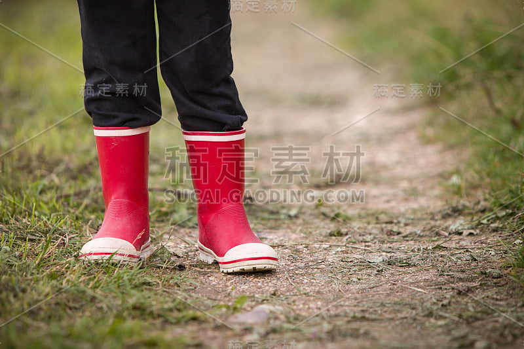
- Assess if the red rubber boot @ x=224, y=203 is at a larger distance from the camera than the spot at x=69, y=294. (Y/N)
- Y
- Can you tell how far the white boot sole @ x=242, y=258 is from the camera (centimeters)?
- Roughly 131.3 cm
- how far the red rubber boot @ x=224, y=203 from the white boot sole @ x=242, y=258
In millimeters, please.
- Roughly 108 mm
